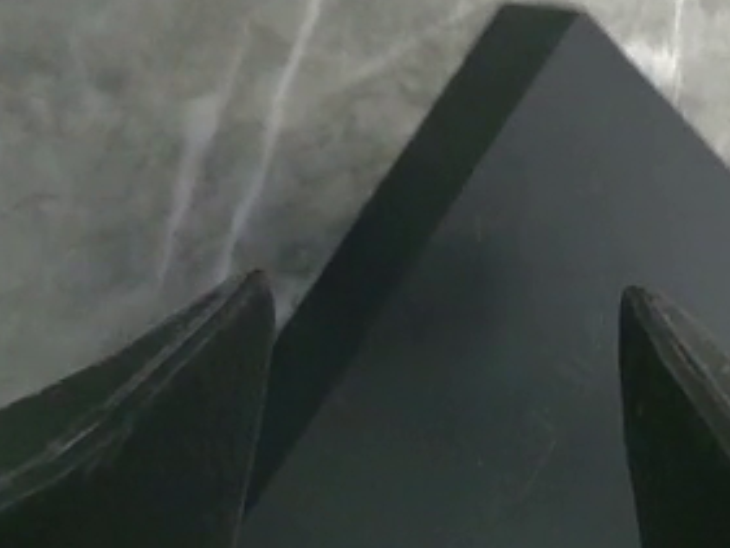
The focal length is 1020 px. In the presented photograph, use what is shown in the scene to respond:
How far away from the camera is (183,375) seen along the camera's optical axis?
0.370ft

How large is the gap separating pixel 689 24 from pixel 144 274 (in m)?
0.135

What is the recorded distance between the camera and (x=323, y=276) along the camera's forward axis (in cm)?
20.1

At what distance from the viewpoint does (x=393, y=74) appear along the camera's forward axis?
0.197 metres

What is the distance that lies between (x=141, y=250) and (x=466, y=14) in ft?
0.255

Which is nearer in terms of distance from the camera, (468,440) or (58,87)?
(58,87)

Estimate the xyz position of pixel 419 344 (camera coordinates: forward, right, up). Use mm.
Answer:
(186, 10, -12)

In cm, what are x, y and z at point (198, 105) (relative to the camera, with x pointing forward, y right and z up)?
(18.1, -2.9, 3.0)

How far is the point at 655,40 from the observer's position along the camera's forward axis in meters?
0.225

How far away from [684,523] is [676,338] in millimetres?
24

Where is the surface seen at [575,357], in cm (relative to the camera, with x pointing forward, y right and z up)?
(20.5, 4.3, -1.7)

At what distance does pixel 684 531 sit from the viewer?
3.95 inches

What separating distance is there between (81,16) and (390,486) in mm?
98

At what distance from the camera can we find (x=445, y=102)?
20.0 centimetres

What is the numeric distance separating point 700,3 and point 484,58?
0.066 meters

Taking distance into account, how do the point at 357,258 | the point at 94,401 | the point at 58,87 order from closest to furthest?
the point at 94,401 → the point at 58,87 → the point at 357,258

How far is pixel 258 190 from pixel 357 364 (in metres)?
0.037

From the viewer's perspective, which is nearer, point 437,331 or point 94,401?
point 94,401

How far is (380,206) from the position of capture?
199mm

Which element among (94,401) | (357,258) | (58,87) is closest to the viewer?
(94,401)

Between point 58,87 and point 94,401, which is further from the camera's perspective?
point 58,87

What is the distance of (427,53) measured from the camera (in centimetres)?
19.9

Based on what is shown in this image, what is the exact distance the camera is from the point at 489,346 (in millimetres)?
194
